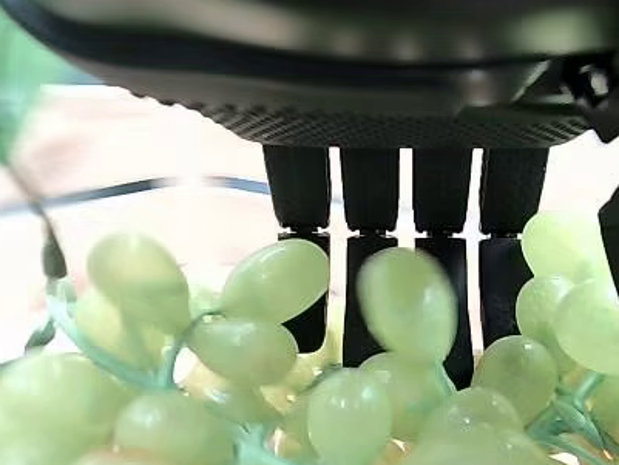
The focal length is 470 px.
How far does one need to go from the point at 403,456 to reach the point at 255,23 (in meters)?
0.067

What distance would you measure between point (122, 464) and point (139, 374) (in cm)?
1.9

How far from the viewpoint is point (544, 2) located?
1.83 inches

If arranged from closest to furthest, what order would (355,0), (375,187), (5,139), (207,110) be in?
1. (355,0)
2. (207,110)
3. (375,187)
4. (5,139)

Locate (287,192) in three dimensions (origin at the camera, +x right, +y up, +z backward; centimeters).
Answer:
(-0.5, 1.0, -11.7)

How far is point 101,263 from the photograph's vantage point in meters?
0.093

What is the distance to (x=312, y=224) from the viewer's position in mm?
123

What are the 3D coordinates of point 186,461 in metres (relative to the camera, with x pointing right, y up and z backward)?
(-0.021, -0.038, -0.080)

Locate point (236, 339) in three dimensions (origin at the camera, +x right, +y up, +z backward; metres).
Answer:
(-0.014, -0.021, -0.092)

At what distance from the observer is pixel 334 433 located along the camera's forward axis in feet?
0.245

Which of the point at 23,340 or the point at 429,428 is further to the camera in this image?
the point at 23,340

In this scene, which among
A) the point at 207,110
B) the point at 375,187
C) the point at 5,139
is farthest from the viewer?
the point at 5,139

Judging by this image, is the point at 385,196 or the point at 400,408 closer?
the point at 400,408

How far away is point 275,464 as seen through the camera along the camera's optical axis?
0.079 meters

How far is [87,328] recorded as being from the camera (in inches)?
3.88

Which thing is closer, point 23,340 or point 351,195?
point 351,195

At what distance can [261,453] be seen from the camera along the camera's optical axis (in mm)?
82

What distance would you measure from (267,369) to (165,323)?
0.072 feet

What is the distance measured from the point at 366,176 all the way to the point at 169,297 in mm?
49

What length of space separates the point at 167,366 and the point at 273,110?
54 millimetres

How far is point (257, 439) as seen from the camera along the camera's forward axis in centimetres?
8.5

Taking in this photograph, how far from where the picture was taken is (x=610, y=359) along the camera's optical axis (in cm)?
7.7
